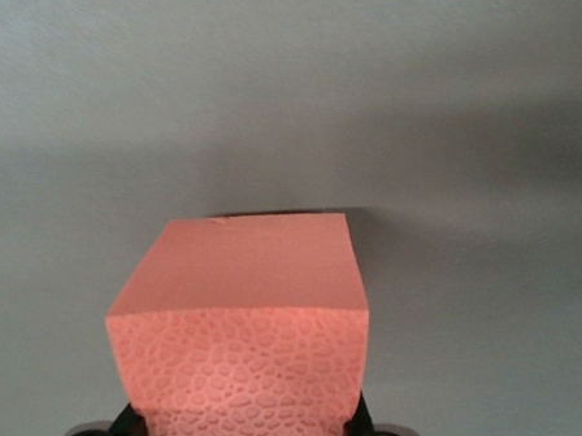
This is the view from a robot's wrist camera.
Q1. Depth estimate for the spot at (341, 197), please. (in cm) Just the number.
A1. 18.6

Q2. Which of the orange block located at (240, 349) and the spot at (195, 151) is at the greater distance from the camera?
A2. spot at (195, 151)

Q3. Can you measure the spot at (341, 197) to the orange block located at (240, 349), in cm? Just the number.
A3. 8.6

